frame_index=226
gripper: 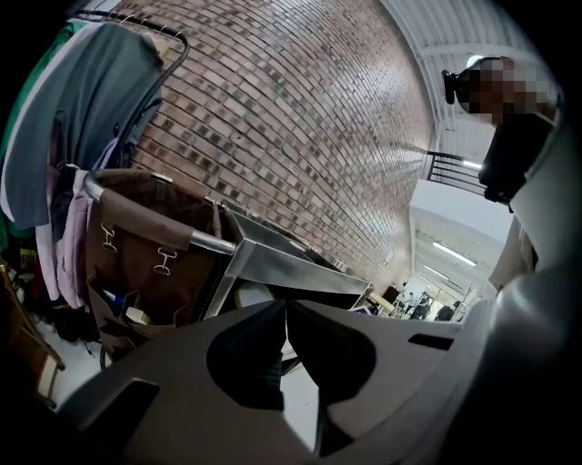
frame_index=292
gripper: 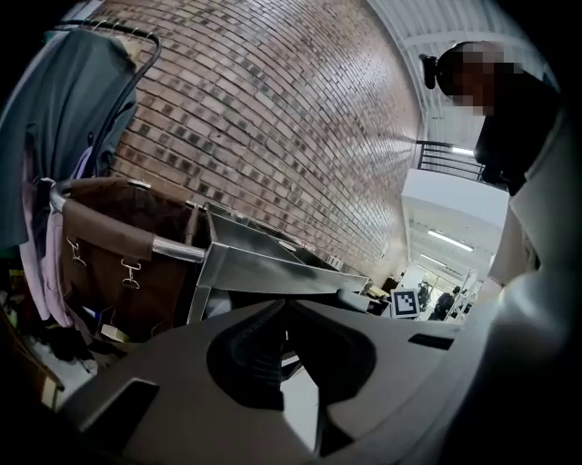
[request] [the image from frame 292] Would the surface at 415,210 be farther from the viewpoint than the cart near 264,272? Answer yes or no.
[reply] yes
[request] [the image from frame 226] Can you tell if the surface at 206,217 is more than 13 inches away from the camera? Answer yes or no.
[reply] yes
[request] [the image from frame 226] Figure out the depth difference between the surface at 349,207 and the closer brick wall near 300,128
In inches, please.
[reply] 18.2 inches, approximately.
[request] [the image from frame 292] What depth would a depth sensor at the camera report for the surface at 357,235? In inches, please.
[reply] 58.6 inches or so.
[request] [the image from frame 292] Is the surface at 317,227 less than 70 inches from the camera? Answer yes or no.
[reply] yes
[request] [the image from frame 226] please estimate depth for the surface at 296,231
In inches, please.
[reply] 37.3 inches.
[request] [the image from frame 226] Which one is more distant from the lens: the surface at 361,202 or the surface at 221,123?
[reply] The more distant is the surface at 361,202.
